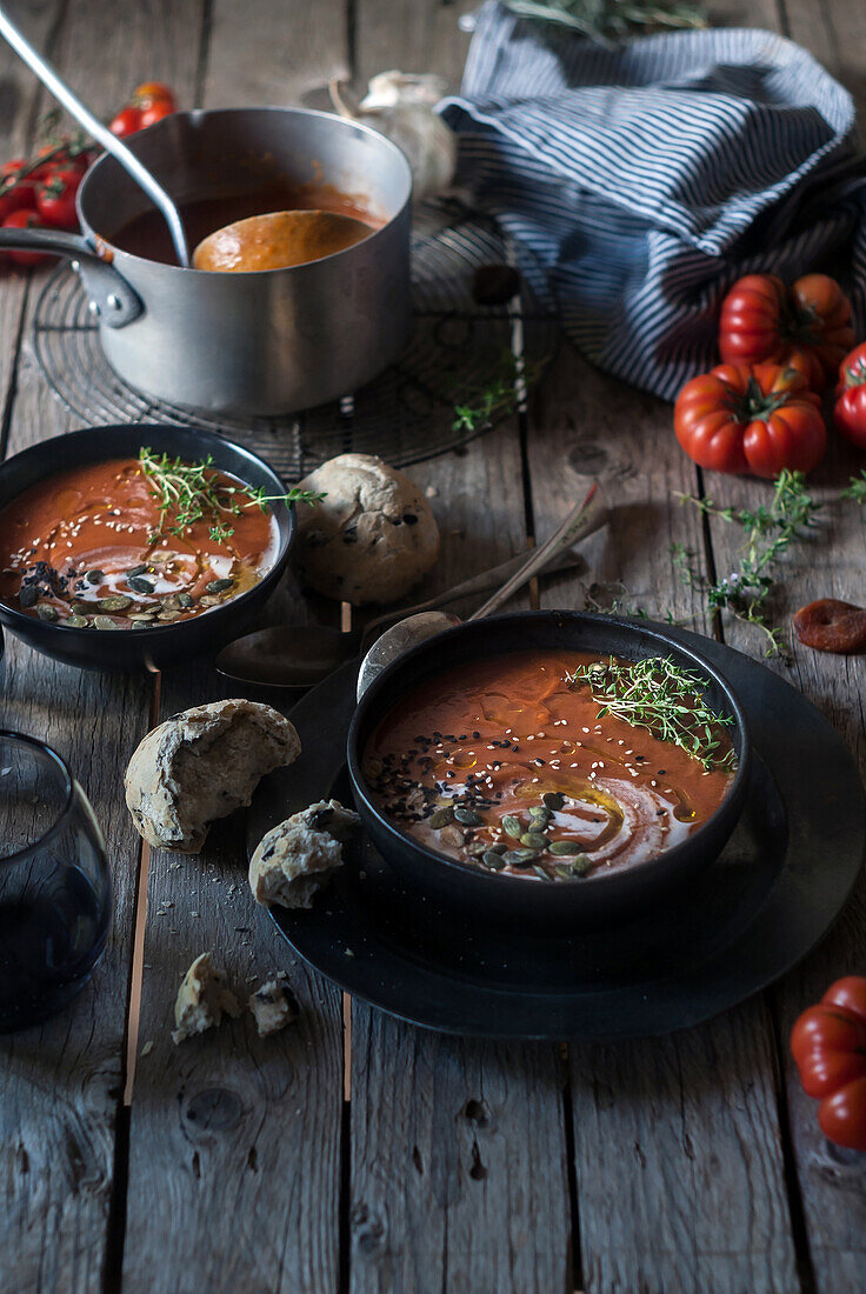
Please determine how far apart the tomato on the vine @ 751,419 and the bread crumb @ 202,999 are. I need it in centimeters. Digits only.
41.1
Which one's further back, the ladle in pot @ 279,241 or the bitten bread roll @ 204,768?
ladle in pot
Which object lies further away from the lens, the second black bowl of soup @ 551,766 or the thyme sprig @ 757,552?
thyme sprig
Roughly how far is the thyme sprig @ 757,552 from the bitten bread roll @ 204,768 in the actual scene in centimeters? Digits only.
30.4
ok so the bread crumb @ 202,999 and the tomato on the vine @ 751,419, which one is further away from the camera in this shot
tomato on the vine
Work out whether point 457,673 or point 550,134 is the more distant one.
point 550,134
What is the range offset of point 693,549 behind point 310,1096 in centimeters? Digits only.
21.2
